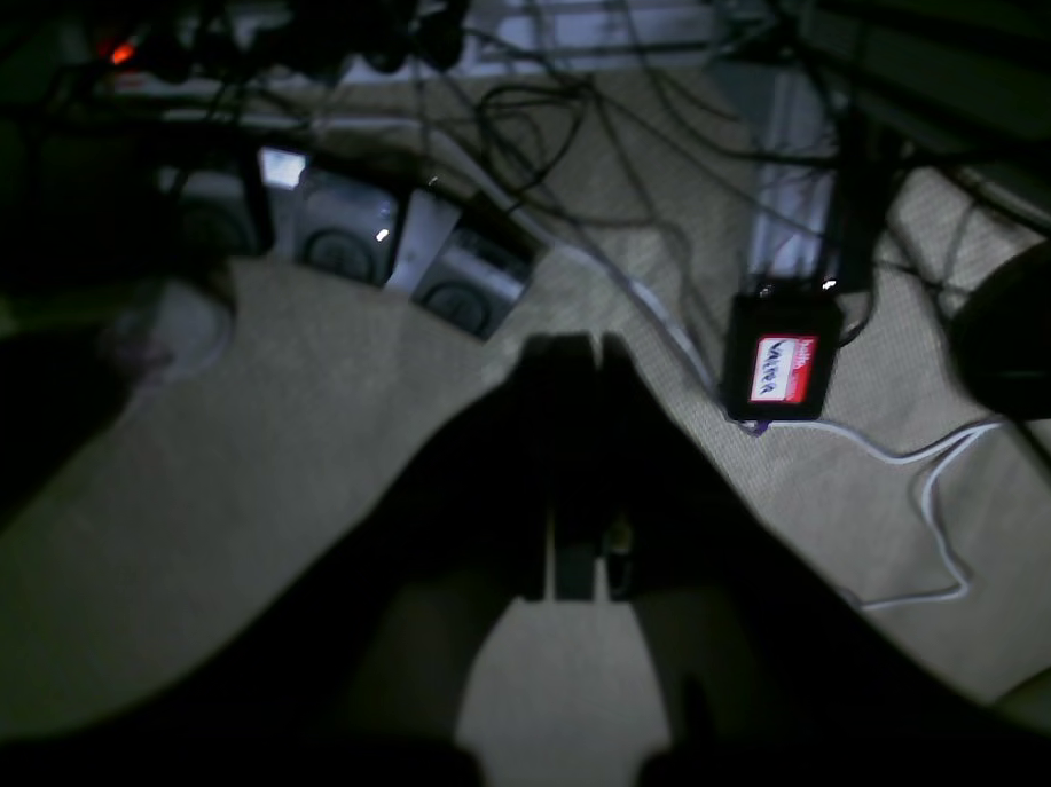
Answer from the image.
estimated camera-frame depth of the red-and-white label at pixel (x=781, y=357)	0.631 m
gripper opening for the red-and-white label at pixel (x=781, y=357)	0.059 m
